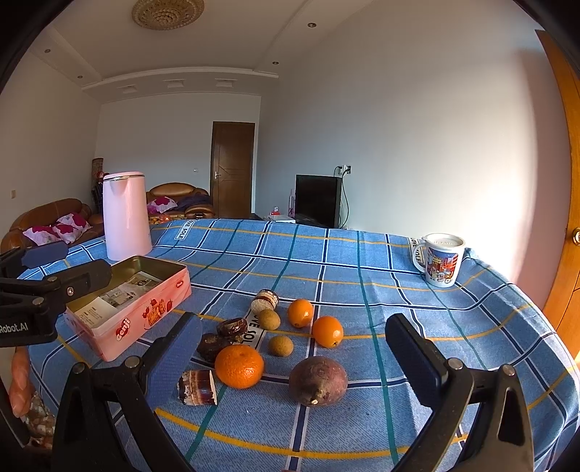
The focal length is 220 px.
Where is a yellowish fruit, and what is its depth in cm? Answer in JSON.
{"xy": [268, 320], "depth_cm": 26.6}
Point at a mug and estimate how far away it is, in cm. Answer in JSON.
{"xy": [444, 249], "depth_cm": 36.4}
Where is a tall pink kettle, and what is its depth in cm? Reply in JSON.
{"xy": [125, 217], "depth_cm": 42.0}
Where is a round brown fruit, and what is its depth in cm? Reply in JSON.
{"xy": [319, 381], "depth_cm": 15.1}
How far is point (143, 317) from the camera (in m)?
0.229
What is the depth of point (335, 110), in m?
1.783
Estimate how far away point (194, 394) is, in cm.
14.1
